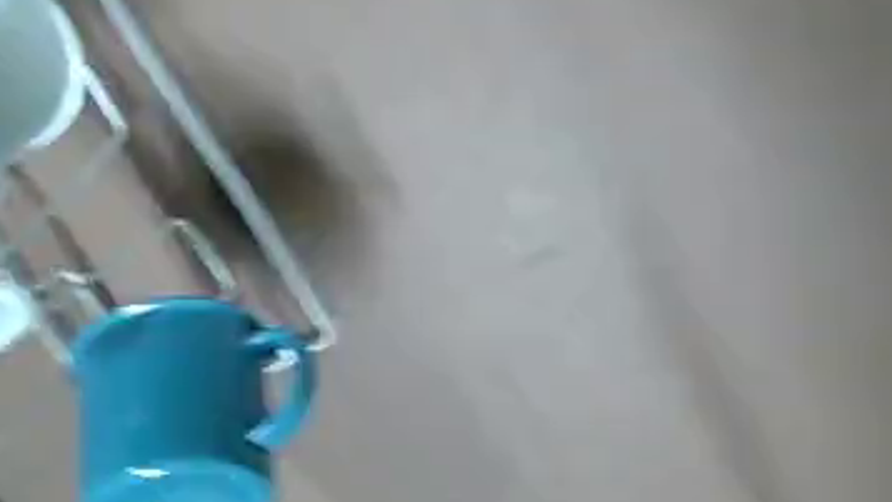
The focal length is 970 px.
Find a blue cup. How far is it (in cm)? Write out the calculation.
Position in the image: (178, 428)
Endpoints: (81, 431), (305, 417)
Apparent span = √((305 − 81)² + (431 − 417)²) = 224 px
Actual span ≈ 7.6 cm
Distance from the camera = focal length × actual span / apparent span = 970 × 7.6 / 224 = 32.9 cm
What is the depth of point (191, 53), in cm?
43.6
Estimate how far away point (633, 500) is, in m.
0.505
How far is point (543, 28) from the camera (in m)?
0.422
